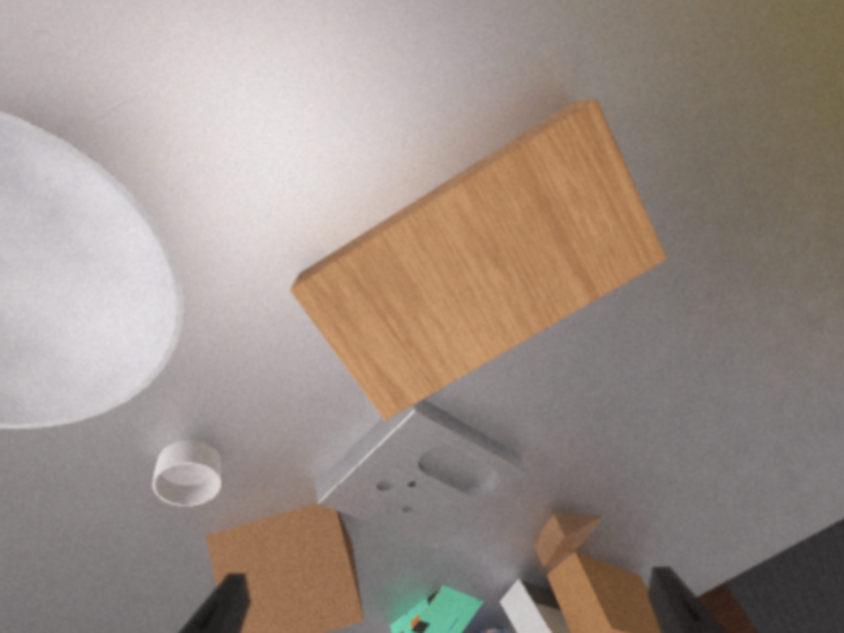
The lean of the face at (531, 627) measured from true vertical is 0°.
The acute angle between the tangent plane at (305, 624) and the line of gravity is 41°.
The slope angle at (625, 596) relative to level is 90°.
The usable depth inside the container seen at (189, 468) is 0.6 inches.
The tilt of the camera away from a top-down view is 36°.
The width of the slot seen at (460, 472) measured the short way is 1.1 inches.
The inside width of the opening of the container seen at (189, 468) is 1.4 inches.
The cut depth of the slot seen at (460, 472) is 0.3 inches.
